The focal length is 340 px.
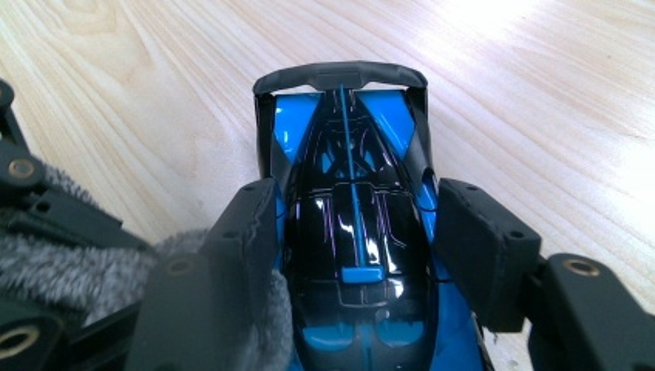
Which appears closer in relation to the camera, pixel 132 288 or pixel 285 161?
pixel 132 288

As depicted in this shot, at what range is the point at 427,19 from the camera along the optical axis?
20.5cm

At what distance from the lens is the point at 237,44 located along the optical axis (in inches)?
7.79

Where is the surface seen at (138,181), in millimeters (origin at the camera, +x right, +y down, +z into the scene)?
(-83, -2, 148)

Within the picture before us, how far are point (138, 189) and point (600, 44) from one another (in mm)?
253

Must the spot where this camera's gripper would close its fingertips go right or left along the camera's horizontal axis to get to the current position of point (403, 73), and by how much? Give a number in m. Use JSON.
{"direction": "right", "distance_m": 0.019}

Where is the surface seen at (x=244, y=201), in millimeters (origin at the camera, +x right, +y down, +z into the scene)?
(-20, 4, 81)

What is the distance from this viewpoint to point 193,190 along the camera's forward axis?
0.145 metres

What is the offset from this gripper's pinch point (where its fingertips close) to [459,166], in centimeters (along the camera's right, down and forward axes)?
(5.0, -1.5, 3.5)

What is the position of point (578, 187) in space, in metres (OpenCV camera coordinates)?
(0.106, 0.001, 0.140)

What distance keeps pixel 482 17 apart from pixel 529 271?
0.628ft

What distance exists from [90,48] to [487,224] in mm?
236

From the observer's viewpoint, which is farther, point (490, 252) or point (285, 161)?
point (285, 161)

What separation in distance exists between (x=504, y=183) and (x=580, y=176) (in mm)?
33

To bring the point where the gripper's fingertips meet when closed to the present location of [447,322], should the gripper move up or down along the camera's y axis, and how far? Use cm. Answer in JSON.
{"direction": "down", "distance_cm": 2.6}

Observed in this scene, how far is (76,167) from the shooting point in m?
0.152

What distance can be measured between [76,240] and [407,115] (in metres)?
0.105

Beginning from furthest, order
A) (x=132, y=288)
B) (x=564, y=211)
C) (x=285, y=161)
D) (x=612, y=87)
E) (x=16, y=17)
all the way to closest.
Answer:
(x=16, y=17)
(x=612, y=87)
(x=564, y=211)
(x=285, y=161)
(x=132, y=288)

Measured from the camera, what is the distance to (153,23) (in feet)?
0.693

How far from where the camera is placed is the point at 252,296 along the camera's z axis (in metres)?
0.070

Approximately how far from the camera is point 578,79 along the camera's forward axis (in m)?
0.174

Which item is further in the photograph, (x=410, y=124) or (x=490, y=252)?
(x=410, y=124)

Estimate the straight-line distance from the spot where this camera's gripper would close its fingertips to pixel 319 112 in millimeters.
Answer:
33

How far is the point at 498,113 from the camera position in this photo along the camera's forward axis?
16.3 cm

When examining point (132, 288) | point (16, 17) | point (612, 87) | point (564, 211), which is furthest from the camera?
point (16, 17)

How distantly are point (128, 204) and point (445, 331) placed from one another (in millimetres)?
131

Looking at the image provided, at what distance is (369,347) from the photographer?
0.077 m
